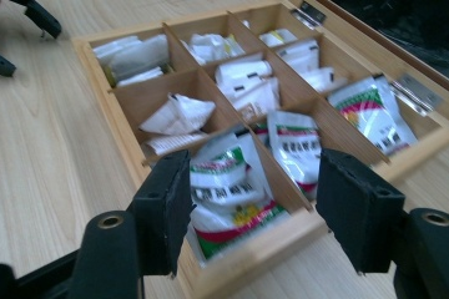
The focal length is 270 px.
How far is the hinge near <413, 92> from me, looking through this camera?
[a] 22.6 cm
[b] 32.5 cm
[a]
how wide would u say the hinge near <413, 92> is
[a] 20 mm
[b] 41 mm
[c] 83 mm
[a]
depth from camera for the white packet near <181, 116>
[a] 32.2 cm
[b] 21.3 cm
[b]
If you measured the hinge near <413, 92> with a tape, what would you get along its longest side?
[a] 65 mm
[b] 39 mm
[b]
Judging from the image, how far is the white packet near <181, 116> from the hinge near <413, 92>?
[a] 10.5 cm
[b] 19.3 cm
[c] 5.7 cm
[b]
